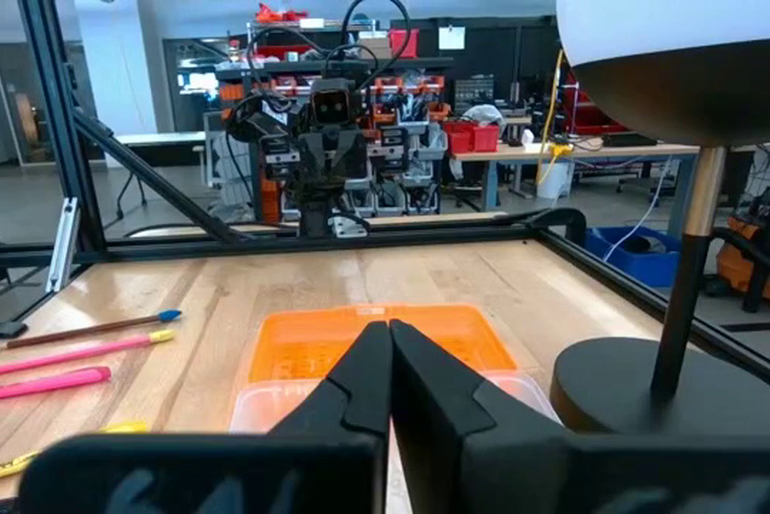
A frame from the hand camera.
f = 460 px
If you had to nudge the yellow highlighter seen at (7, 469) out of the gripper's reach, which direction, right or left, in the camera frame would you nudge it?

Left

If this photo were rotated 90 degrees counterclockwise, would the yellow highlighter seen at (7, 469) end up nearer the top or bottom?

Bottom

